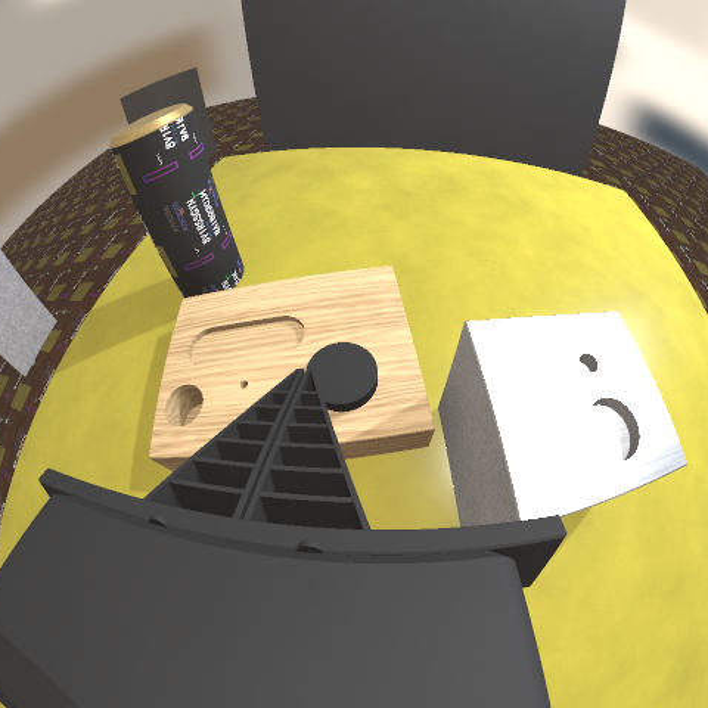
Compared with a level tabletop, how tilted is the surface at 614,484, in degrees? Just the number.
0
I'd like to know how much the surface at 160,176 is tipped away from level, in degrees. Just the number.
90
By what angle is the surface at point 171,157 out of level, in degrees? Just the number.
90
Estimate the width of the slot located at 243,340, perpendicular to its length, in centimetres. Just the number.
3
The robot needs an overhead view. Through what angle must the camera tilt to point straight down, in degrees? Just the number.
35
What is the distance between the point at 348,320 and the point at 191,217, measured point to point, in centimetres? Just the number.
11
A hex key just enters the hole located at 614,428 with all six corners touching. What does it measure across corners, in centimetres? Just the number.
2
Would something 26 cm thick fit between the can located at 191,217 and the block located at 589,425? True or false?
false
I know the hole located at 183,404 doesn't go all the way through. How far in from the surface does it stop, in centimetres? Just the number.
2
